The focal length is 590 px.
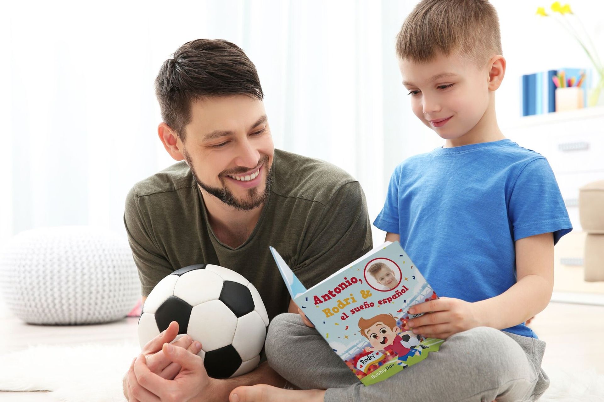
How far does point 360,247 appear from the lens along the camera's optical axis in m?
1.23

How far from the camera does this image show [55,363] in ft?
4.63

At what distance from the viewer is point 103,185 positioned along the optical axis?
2.43m

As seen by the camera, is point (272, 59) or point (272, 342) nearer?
point (272, 342)

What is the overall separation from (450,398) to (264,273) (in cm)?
53

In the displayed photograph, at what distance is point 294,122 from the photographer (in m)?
2.69

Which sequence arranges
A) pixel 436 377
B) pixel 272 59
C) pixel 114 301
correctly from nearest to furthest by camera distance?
pixel 436 377, pixel 114 301, pixel 272 59

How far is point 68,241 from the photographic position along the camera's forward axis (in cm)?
215

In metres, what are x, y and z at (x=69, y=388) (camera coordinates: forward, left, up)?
(1.20, 0.47, -0.38)

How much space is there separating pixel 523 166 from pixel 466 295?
0.81 ft

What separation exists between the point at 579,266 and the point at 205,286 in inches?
92.8

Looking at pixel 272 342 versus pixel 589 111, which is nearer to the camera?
pixel 272 342

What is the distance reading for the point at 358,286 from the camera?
2.82 feet

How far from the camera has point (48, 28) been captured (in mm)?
2352

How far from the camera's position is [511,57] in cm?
367

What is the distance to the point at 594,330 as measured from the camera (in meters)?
1.96

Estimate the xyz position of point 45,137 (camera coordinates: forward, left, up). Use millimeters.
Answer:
(2350, 1026, 256)

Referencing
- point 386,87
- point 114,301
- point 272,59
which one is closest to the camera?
point 114,301

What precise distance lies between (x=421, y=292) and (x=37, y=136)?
1.99 meters

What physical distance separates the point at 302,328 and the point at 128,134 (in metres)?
1.61

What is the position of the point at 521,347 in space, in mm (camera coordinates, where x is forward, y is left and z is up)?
(957, -357, -240)

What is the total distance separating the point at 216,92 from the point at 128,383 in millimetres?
561

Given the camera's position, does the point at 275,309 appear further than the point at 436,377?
Yes
